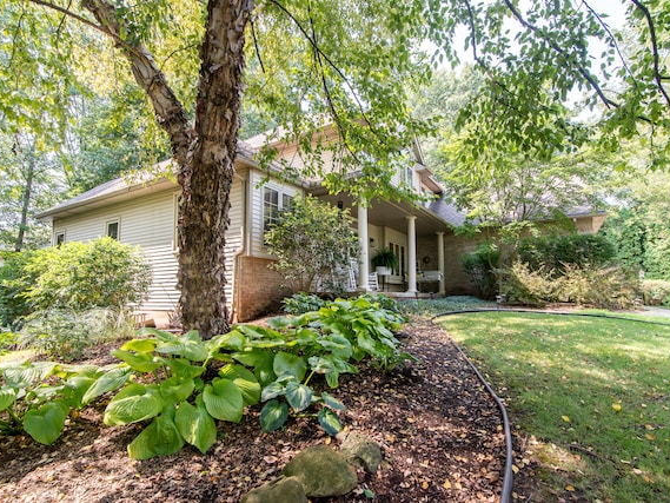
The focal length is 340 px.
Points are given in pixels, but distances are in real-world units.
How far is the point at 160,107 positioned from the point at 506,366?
477cm

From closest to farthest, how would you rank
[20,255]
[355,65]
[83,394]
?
[83,394]
[355,65]
[20,255]

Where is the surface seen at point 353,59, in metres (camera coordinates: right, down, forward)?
(0.23, -2.30, 4.12)

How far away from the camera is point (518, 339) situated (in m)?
5.06

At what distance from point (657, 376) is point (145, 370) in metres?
4.75

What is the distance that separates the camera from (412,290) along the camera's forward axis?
11.3 metres

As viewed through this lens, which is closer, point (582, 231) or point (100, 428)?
point (100, 428)

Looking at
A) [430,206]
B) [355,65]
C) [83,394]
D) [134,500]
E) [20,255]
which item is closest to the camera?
[134,500]

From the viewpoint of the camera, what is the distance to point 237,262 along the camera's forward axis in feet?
25.2

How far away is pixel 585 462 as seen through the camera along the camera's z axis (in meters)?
2.07

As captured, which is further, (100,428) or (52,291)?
(52,291)

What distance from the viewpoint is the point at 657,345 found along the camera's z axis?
4.77 m

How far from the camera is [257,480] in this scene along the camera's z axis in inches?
67.1

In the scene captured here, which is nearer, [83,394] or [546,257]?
[83,394]

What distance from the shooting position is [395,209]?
10546 millimetres

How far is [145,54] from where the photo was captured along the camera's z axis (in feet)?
12.5

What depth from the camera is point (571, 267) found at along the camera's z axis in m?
10.6

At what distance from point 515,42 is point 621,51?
0.81 metres

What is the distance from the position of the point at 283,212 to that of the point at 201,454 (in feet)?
22.1

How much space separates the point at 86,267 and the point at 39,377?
5274 millimetres

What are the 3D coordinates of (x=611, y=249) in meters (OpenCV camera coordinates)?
(8.97, -0.08, 10.93)

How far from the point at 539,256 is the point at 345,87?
388 inches

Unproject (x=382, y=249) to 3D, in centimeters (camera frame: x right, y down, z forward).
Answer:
(184, -9, 1328)
